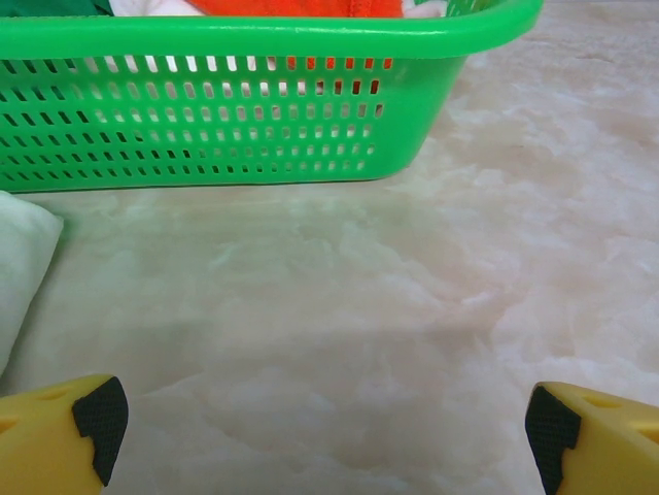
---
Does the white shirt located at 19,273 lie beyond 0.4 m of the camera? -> nope
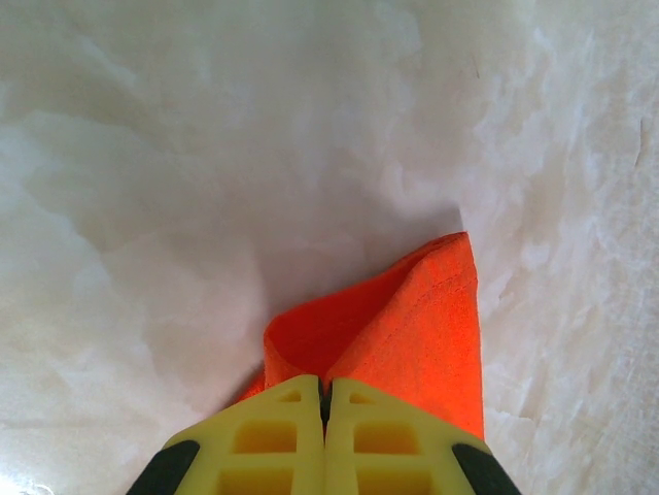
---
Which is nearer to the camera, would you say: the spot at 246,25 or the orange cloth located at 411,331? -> spot at 246,25
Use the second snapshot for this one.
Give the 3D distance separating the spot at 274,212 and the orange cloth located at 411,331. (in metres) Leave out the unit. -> 0.072
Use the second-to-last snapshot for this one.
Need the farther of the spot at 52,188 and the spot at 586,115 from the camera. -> spot at 586,115
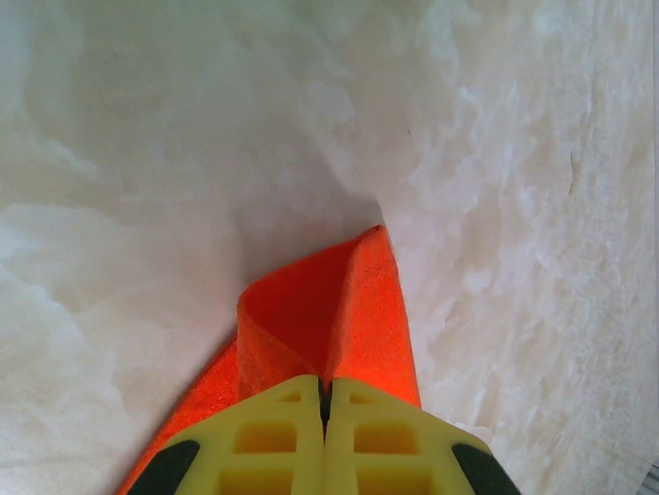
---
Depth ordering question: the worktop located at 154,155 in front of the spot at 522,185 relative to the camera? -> yep
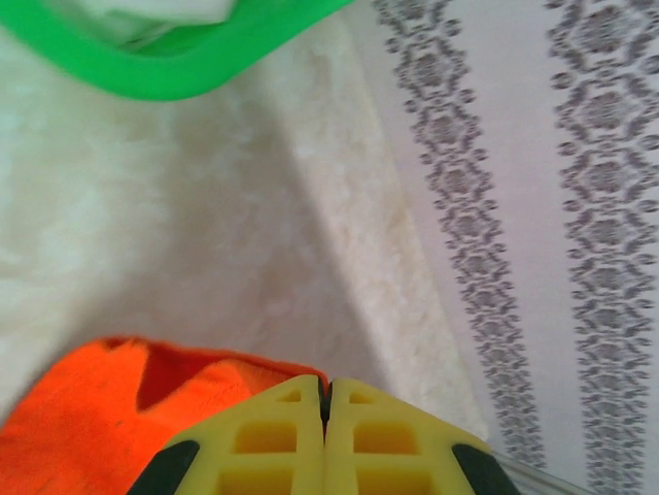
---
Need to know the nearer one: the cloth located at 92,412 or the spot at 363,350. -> cloth located at 92,412
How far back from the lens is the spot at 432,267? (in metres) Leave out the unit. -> 0.541
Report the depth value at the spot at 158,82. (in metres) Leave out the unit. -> 0.166
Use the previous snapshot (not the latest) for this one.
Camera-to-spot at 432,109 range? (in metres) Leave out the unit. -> 0.175
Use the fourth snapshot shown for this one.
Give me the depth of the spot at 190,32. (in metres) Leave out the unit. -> 0.197
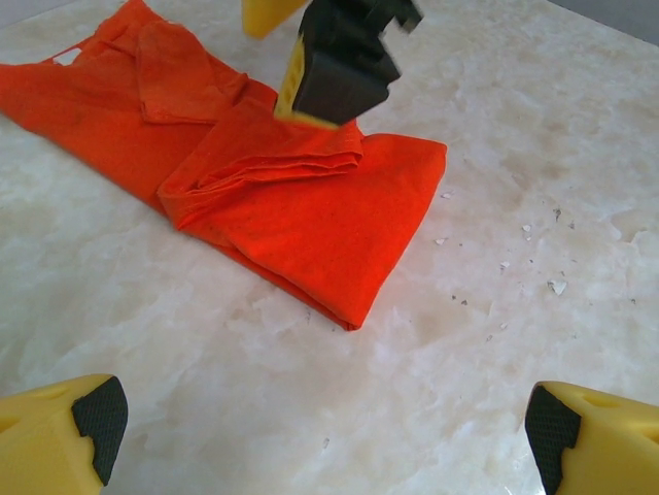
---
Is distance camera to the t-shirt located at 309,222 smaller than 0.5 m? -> yep
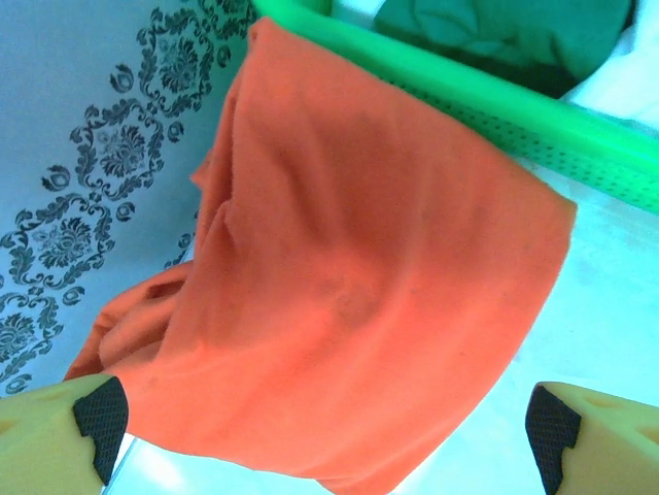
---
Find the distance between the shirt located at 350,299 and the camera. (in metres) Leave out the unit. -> 0.165
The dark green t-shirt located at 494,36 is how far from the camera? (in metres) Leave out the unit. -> 0.207
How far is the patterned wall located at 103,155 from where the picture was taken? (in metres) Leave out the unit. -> 0.213
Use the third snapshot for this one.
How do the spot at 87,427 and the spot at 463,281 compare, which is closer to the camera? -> spot at 87,427
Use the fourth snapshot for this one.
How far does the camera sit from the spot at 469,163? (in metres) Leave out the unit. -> 0.407
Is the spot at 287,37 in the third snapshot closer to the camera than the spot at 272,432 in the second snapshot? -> nope
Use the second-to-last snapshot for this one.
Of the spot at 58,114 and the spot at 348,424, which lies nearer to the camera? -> spot at 348,424
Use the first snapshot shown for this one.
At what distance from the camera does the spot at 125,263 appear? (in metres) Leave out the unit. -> 0.190
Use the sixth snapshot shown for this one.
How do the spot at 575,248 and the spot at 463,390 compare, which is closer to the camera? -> spot at 463,390
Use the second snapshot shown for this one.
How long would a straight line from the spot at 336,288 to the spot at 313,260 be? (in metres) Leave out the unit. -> 0.015
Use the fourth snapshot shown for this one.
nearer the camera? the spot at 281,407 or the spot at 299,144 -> spot at 281,407
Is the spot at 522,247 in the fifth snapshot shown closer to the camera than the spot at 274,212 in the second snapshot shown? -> nope
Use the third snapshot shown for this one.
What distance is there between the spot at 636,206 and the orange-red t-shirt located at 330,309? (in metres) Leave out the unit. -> 0.328
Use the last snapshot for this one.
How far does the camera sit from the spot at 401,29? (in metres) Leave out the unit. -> 0.233
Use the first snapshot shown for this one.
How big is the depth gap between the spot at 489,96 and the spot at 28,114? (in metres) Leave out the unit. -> 0.127
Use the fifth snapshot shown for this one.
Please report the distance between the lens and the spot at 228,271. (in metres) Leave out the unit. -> 0.299
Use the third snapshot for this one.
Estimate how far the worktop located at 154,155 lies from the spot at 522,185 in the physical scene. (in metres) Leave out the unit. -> 0.196
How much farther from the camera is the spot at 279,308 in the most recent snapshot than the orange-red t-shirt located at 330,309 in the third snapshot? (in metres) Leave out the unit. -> 0.028
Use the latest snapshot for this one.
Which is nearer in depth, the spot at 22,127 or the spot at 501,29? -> spot at 22,127
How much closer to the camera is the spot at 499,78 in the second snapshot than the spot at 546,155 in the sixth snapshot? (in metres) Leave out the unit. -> 0.071
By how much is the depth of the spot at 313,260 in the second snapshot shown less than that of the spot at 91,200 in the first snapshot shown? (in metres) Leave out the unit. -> 0.084
